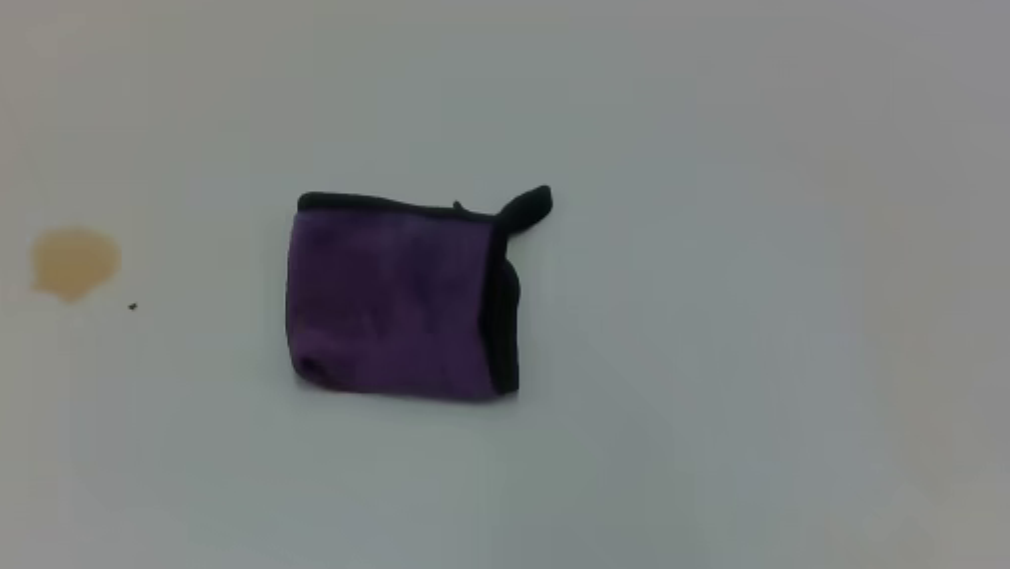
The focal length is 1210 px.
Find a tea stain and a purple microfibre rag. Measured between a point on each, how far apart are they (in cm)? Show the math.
Tea stain: at (74, 258), depth ≈ 60.5 cm
Purple microfibre rag: at (404, 294), depth ≈ 57.3 cm
Offset across the image ≈ 16.5 cm
Depth offset = 60.5 - 57.3 = 3.2 cm
Distance = √(offset across the image² + depth offset²) = √(16.5² + 3.2²) = 16.8 cm
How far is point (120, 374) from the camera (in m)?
0.57
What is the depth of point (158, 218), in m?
0.62
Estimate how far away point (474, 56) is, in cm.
68.4
